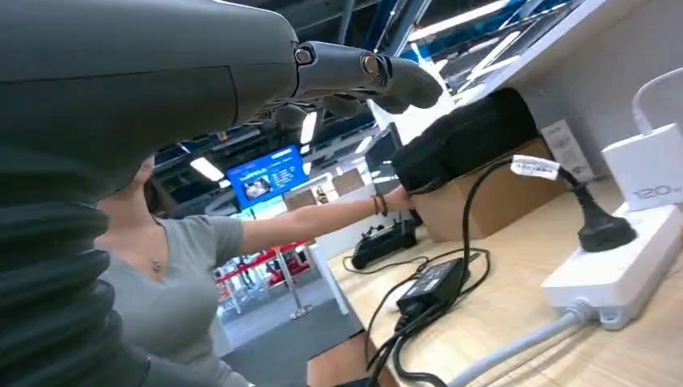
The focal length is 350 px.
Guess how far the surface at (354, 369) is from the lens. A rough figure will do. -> About 67 centimeters.
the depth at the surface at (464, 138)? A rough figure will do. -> About 62 centimeters.
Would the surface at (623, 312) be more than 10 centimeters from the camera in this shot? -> Yes.
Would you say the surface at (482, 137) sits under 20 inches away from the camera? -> No.
